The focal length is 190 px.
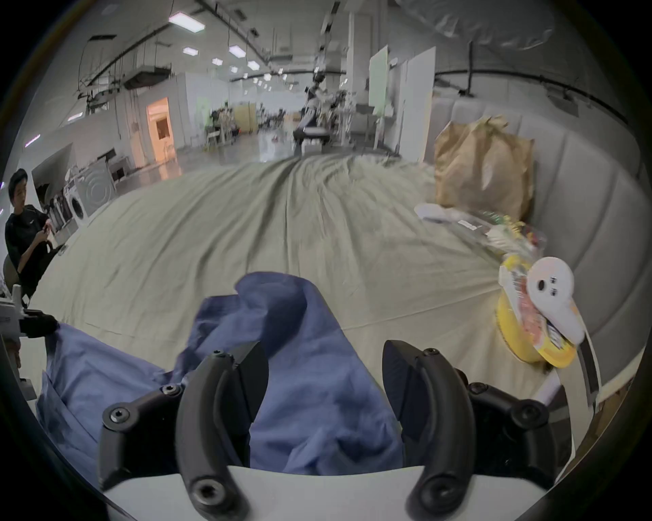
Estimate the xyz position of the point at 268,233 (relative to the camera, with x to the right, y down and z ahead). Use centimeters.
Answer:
(-10.0, -4.7, 32.0)

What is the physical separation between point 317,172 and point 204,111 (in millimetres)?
6843

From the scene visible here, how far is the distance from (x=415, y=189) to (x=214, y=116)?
646.4 centimetres

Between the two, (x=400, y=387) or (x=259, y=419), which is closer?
(x=400, y=387)

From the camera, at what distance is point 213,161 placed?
3106 mm

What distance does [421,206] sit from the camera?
0.398m

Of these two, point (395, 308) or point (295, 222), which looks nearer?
point (395, 308)

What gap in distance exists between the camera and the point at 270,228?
33.3 cm

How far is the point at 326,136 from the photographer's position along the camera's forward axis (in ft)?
10.201

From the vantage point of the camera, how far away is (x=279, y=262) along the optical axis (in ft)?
0.883

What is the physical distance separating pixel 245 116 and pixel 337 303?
7243 millimetres

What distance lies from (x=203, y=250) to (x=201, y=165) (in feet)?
12.939

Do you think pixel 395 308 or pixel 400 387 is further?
pixel 395 308

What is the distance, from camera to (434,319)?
20.2cm

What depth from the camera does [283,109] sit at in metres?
4.992

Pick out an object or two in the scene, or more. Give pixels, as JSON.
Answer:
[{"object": "yellow packet", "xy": [529, 338]}]

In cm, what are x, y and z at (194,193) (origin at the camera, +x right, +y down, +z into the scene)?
(-41.4, -21.3, 49.1)

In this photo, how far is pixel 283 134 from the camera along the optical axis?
180.90 inches
